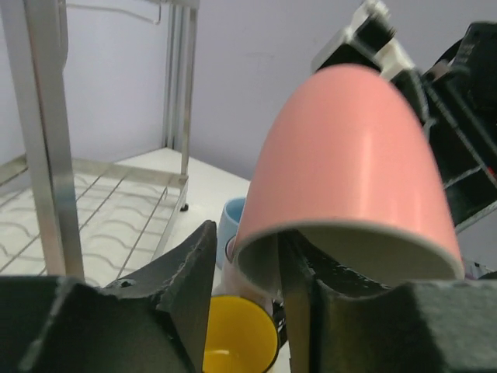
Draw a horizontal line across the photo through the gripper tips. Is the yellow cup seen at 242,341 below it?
yes

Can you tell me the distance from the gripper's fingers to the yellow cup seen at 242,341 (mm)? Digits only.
211

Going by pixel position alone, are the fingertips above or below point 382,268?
above

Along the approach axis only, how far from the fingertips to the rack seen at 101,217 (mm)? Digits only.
166

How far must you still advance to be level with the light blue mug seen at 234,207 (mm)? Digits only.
196

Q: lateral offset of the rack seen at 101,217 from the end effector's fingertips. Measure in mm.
left by 217

